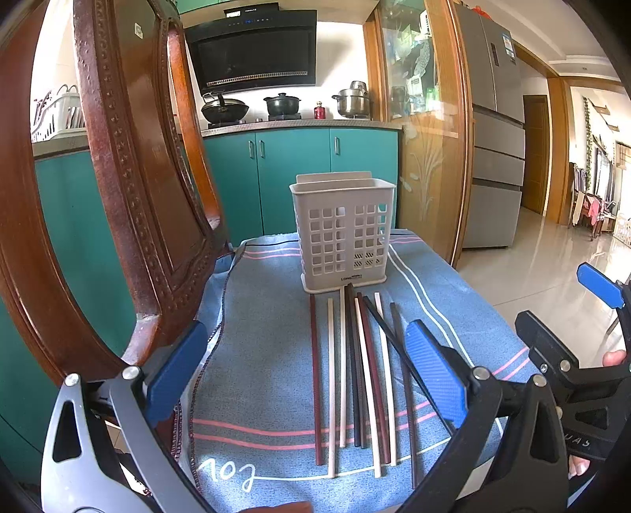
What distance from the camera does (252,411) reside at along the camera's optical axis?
17.6 cm

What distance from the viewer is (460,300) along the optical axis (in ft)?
0.930

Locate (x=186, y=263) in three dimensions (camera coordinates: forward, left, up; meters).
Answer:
(0.246, 0.132, -0.009)

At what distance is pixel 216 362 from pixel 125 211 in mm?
176

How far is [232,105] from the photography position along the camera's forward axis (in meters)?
1.240

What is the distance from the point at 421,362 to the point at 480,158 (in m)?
1.631

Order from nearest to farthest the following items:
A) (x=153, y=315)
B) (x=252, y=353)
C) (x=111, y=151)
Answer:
(x=111, y=151) < (x=153, y=315) < (x=252, y=353)

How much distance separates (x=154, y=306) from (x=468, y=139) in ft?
3.459

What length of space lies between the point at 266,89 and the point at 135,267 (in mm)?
1824

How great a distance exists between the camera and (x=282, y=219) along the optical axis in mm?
1414

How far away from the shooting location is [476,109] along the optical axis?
100.8 centimetres

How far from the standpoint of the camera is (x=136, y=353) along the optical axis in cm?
13.7

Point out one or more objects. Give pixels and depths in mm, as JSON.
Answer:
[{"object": "blue striped cloth", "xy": [260, 355], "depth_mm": 242}, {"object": "pale slotted basket", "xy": [342, 233], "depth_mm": 325}, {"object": "carved wooden chair", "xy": [130, 190], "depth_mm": 151}, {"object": "chopsticks", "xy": [355, 375], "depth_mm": 207}]

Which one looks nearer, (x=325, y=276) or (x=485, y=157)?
(x=325, y=276)

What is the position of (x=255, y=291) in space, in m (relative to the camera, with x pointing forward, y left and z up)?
(0.355, 0.074, -0.055)

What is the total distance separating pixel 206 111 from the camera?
125.6 centimetres

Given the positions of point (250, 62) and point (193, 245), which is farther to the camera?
point (250, 62)

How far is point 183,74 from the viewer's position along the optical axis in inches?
11.28
